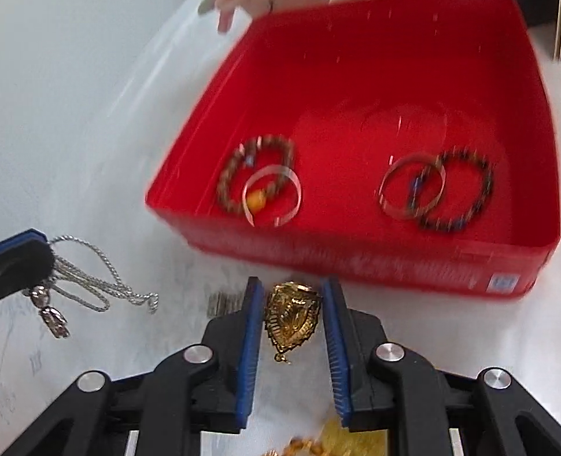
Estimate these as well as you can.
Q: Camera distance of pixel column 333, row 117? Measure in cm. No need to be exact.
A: around 30 cm
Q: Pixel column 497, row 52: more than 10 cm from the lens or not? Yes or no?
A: yes
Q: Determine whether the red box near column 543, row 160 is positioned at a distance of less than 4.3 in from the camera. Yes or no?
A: no
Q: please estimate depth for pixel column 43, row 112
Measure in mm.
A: around 901 mm
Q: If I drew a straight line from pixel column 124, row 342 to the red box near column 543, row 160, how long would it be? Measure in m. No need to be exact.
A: around 0.33 m
